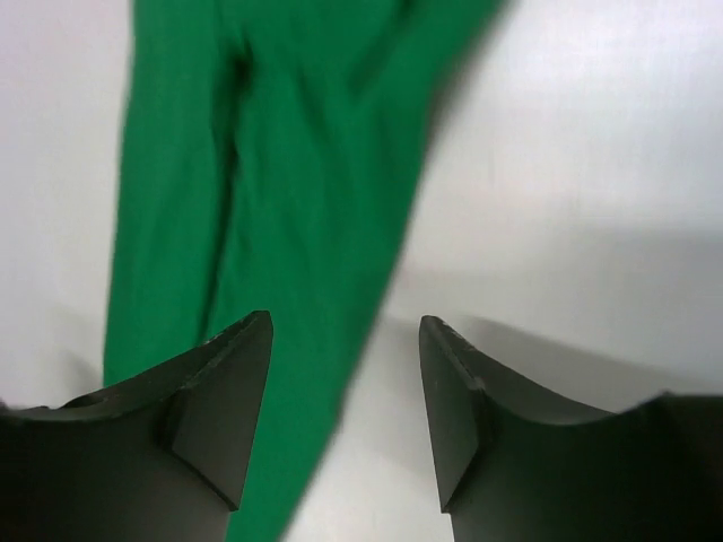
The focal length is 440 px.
In this picture, how far from the camera is pixel (394, 456)?
[1] 8.4 inches
[2] 2.3 inches
[3] 4.4 inches
[1]
Report the point-to-point distance between pixel (33, 358) and pixel (49, 160).
[1] 6.1 inches
[2] 3.6 inches
[3] 10.6 inches
[4] 18.4 inches
[3]
the camera and pixel (493, 81) more than 4 inches apart?
[1] No
[2] Yes
[2]
Please report the distance between the lens and pixel (33, 358).
[1] 13.4 inches
[2] 21.0 inches
[2]
Determine the distance from pixel (639, 307) to pixel (552, 436).
[1] 4.6 inches
[2] 12.1 inches
[3] 19.7 inches
[4] 7.5 inches
[1]
Say which is more distant from the camera: pixel (49, 160) or pixel (552, 436).
[1] pixel (49, 160)
[2] pixel (552, 436)
[1]
Pixel (547, 147) — depth?
[1] 25.6 inches
[2] 12.3 inches
[3] 5.9 inches
[4] 53.3 inches
[3]
